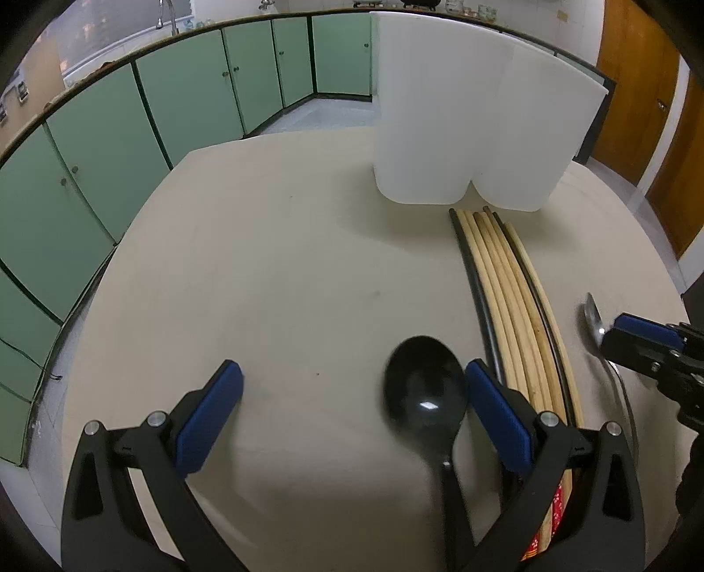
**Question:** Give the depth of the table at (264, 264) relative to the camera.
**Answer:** 15.0 cm

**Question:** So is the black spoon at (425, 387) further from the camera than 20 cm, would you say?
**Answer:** no

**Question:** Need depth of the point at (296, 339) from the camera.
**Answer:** 12.4 cm

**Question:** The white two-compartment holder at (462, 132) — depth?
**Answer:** 12.1 cm

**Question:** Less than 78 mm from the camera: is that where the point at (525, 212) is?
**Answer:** no

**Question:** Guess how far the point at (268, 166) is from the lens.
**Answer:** 21.1 cm

